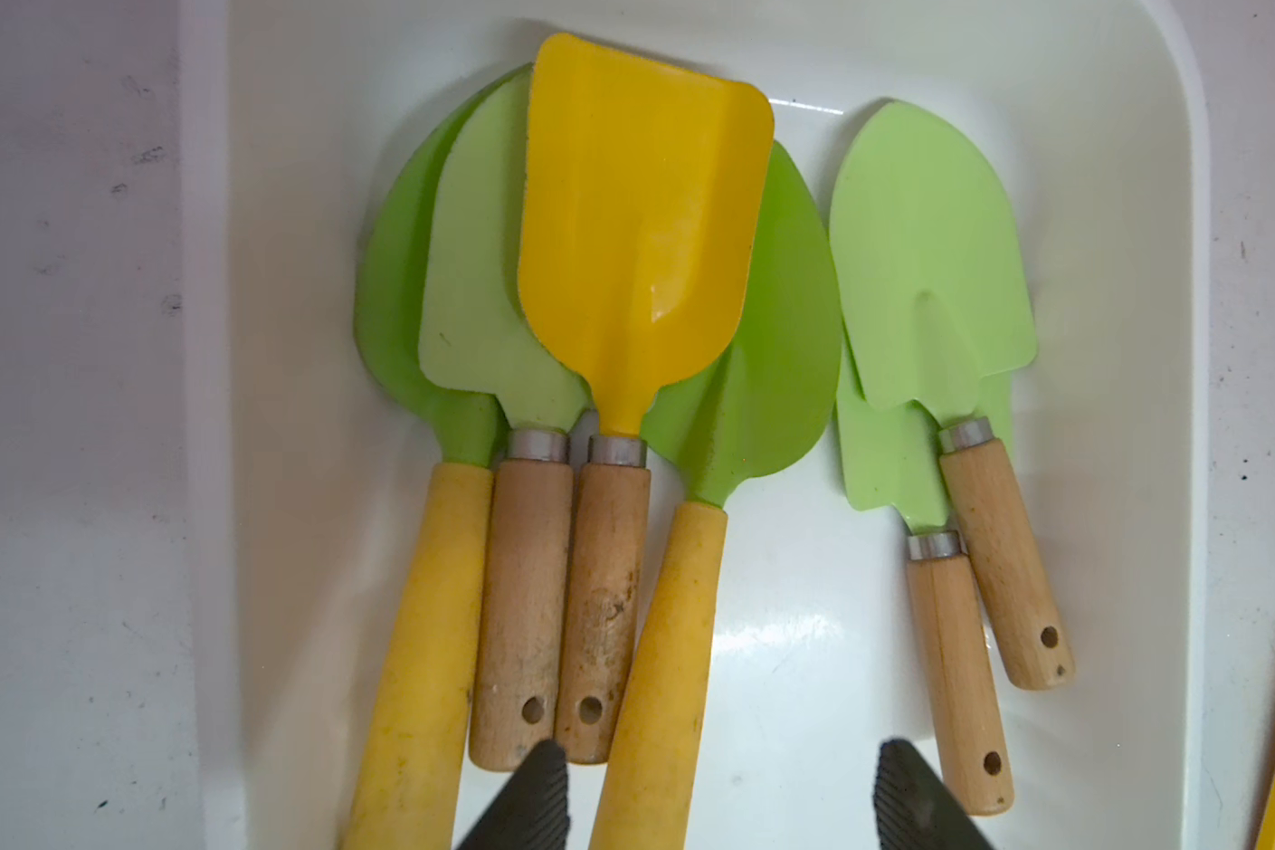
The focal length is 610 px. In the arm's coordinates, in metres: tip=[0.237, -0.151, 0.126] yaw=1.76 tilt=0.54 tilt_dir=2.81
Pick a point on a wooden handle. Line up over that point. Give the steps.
Wooden handle: pixel (605, 599)
Where the gripper would land: (635, 621)
Gap right in the image ≈ -0.008 m
Gap up in the image ≈ 0.007 m
Image right, in the arm's axes = (cos(yaw), sin(yaw)) = (cos(1.76), sin(1.76)) = (-0.188, 0.982)
Image up, in the arm's axes = (-sin(yaw), cos(yaw)) = (-0.982, -0.188)
Move = gap right × image right + gap up × image up = -0.008 × (-0.188, 0.982) + 0.007 × (-0.982, -0.188) = (-0.005, -0.009) m
Target = tip + move = (0.237, -0.151) + (-0.005, -0.009) = (0.232, -0.160) m
Length of the move = √((-0.005)² + (-0.009)²) = 0.010 m
Lined up before moving (within 0.02 m)? 0.010 < 0.02, so yes
